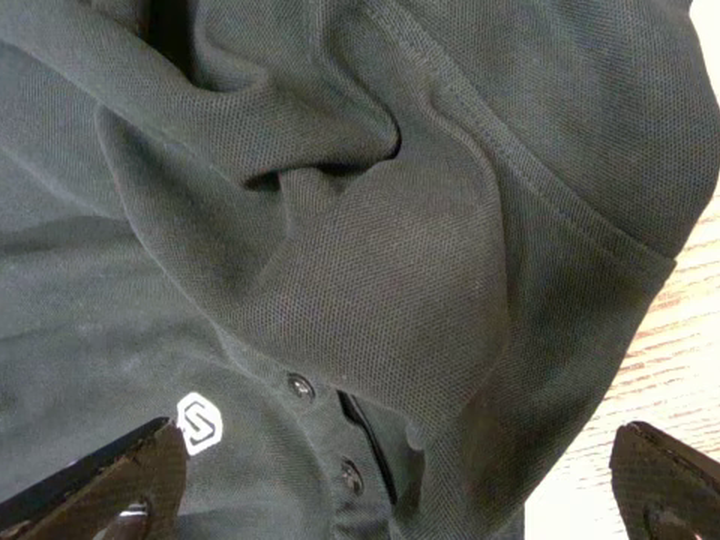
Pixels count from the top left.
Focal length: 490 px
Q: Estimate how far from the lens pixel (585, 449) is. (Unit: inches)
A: approx. 6.2 in
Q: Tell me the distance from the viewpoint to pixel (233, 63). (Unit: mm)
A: approx. 160 mm
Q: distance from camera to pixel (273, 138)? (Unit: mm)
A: approx. 156 mm
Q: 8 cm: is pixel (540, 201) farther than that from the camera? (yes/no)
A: yes
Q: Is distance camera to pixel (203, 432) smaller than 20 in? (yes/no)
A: yes
